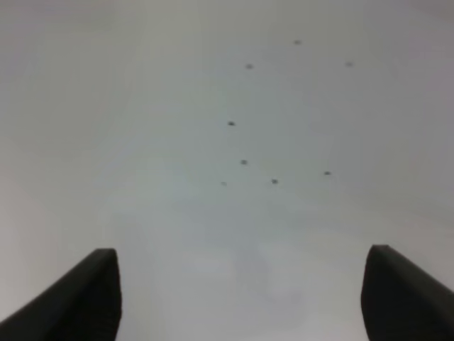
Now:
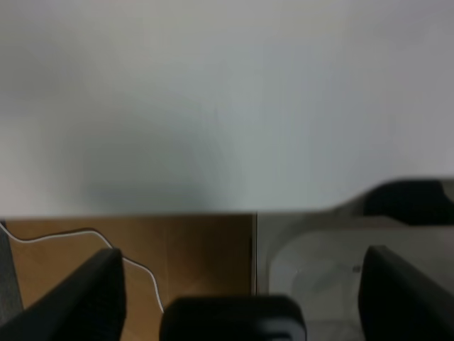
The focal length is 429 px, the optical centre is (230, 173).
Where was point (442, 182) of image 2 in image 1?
out of view
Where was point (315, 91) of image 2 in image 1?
out of view
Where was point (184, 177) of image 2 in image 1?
out of view
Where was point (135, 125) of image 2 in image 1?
out of view
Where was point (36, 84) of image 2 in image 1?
out of view
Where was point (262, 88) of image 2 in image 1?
out of view
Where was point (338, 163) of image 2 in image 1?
out of view
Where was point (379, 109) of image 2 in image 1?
out of view
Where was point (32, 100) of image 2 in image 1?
out of view
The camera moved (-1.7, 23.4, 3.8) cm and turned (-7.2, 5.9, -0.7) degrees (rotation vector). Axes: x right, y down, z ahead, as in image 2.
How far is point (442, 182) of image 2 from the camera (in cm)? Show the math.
In image 1: out of view, so can't triangulate
Estimated depth ≈ 28.9 cm
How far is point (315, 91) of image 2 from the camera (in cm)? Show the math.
In image 1: out of view, so can't triangulate
Estimated depth ≈ 26.7 cm
